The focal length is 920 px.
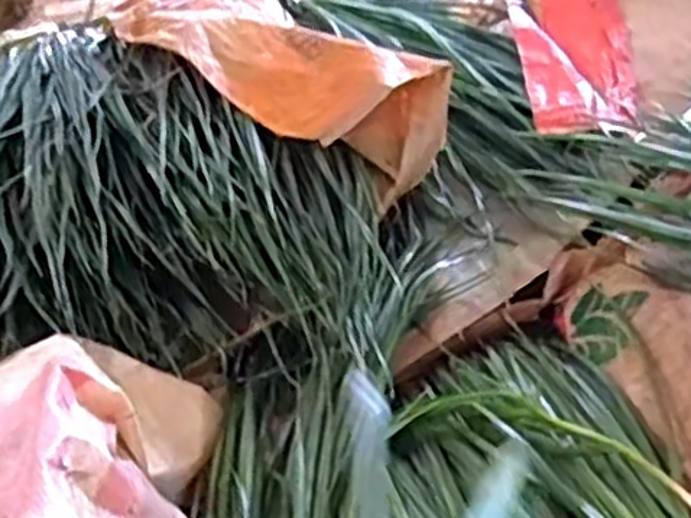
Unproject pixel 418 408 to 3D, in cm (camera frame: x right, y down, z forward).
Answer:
(5.2, 10.6, 65.5)

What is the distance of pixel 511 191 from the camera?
2.852 ft

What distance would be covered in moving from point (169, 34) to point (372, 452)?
1.515 feet

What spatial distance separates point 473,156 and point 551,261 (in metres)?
0.134

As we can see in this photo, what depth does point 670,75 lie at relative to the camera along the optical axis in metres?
1.020

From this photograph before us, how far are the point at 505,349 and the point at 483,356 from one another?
0.77 inches

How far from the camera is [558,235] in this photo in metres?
0.840

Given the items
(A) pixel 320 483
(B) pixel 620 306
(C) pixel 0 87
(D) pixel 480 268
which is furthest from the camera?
(C) pixel 0 87

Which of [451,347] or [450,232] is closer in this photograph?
[451,347]

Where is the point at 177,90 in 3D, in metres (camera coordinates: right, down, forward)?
(-0.155, -0.155, 0.856)

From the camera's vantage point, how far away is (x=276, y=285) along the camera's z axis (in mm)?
745

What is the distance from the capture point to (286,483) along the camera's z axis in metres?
0.668

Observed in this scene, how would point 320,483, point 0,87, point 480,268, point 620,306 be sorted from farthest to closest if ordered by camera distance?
point 0,87, point 480,268, point 620,306, point 320,483

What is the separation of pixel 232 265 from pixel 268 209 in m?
0.056

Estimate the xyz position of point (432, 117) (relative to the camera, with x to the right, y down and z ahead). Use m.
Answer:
(0.079, -0.127, 0.831)

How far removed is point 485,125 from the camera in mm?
935

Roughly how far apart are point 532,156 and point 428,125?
0.419 feet

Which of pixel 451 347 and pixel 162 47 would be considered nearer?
pixel 451 347

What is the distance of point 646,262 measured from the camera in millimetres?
737

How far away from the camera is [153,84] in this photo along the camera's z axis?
869 mm

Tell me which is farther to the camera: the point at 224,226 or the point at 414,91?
the point at 414,91

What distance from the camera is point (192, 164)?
2.565ft

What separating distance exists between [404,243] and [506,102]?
0.652 feet
